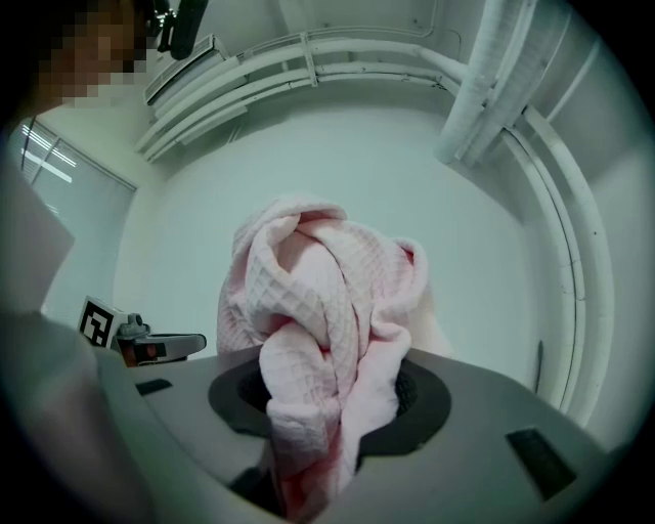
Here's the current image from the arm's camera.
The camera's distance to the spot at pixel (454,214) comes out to 65.6 cm.
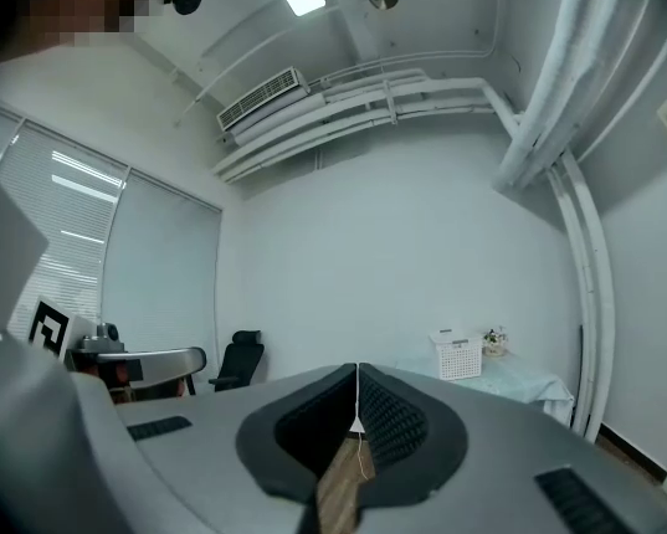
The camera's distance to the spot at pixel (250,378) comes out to 147.1 cm.
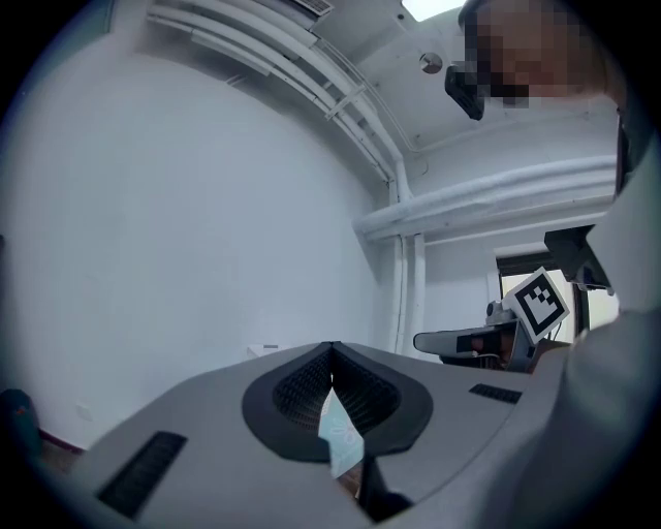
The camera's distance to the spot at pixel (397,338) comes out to 115.6 cm.
